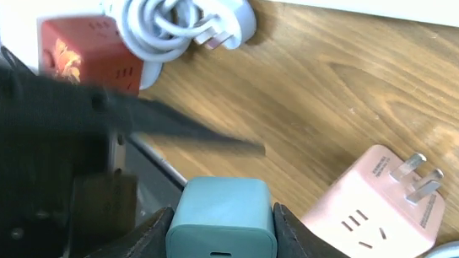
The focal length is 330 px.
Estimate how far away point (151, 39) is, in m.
0.244
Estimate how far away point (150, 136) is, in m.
0.148
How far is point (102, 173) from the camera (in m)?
0.177
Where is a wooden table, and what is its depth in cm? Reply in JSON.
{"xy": [343, 91], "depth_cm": 21.9}
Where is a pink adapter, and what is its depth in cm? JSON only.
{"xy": [377, 209], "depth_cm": 17.5}
